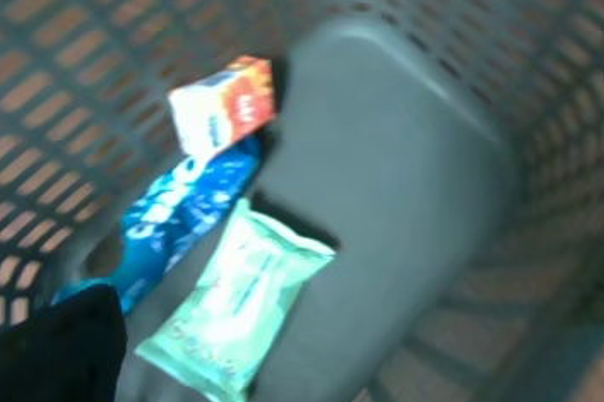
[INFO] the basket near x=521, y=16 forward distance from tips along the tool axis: 28 centimetres
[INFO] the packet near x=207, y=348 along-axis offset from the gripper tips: 20 centimetres
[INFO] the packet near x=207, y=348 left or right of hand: left
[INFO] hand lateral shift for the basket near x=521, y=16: 9 centimetres right
